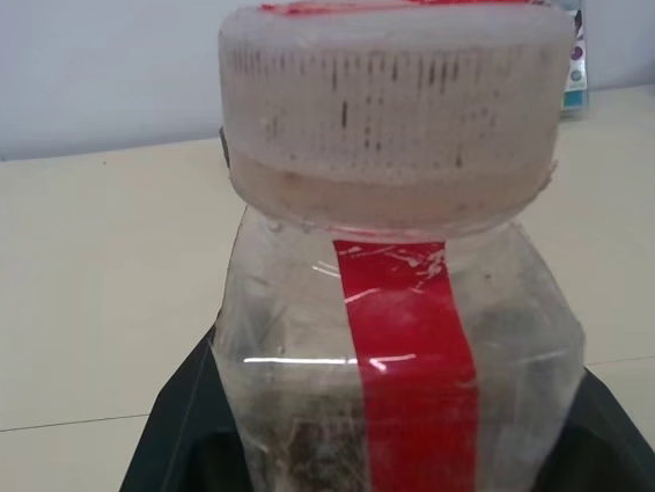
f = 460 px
100 mm — is point (160, 416) closer than that to the camera? Answer yes or no.

Yes.

Distance of point (248, 491) from the lens?

~63 mm.

how far away is point (193, 394) from the camera in this shot

~66 mm.

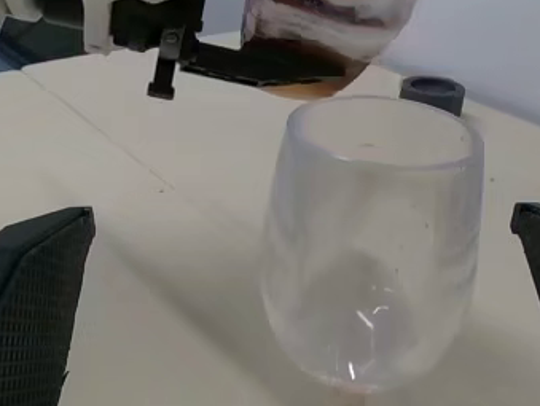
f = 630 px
100 mm — is point (336, 359) closer than that to the camera? Answer yes or no.

No.

Distance of point (531, 188) from the lens?

~525 mm.

how far away is point (97, 45) from the camera in this shot

~252 mm.

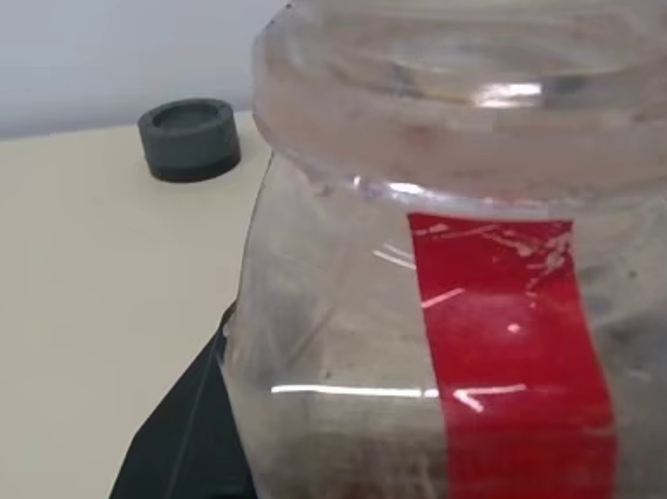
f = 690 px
100 mm — is point (218, 420) closer than that to the camera? Answer yes or no.

Yes.

Distance of point (190, 435) from the lens?

~69 mm.

how far away is point (220, 114) from the camera in this shot

~442 mm.

